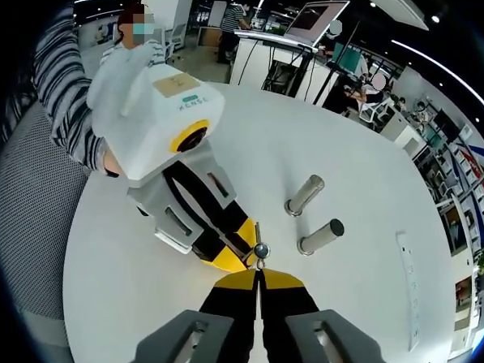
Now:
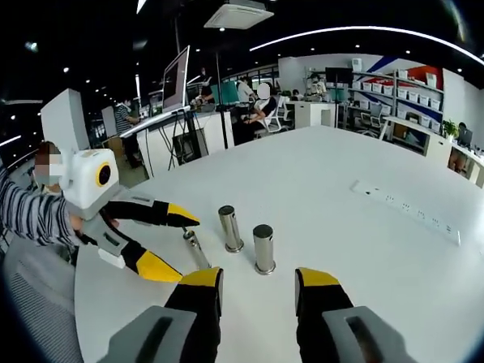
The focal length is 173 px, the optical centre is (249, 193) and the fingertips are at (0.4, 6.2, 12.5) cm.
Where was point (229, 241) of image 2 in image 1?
[294, 203]
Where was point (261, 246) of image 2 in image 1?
[323, 236]
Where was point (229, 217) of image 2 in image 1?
[315, 189]
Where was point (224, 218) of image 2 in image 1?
[311, 186]
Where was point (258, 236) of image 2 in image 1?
[330, 229]
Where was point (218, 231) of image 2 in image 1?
[288, 181]
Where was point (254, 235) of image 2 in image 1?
[328, 225]
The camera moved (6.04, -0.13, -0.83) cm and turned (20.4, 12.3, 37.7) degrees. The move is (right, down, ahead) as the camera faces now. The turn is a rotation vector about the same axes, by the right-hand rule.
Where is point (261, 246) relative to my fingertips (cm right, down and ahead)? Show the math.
Match in image 1: (323, 236)
Lens distortion: too large to triangulate
Estimated depth ~ 16.5 cm
Right of the camera ~ 1.2 cm
Down from the camera ~ 5.2 cm
From the fingertips = (right, down, depth) - fingertips = (1.2, 5.2, 16.5) - (0.4, 6.2, 12.5) = (0.8, -1.0, 4.0) cm
If I closed now, would that point be between the fingertips? no
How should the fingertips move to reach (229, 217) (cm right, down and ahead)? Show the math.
Match in image 1: (315, 189)
Lens distortion: small
Corrected for the turn = (315, 189) rotated by (-20.4, -12.3, -37.7) degrees = (282, 219)
Parallax in x = 282 - 229 = 53 px
Pixels from centre = 282 - 249 = 33 px
Depth = (focal length * move right - pixels from centre * move ahead) / parallax = (173 * 6.04 - 33 * (-0.83)) / 53 = (1044.92 - (-27.39)) / 53 = 1072.31 / 53 = 20.2 cm
Right of the camera = (x - centre x) * depth / focal length = (229 - 249) * 20.2 / 173 = -2.3 cm
Down from the camera = (y - centre y) * depth / focal length = (217 - 193) * 20.2 / 173 = 2.8 cm
From the fingertips = (right, down, depth) - fingertips = (-2.3, 2.8, 20.2) - (0.4, 6.2, 12.5) = (-2.7, -3.4, 7.7) cm
If I closed now, would that point be between the fingertips? no
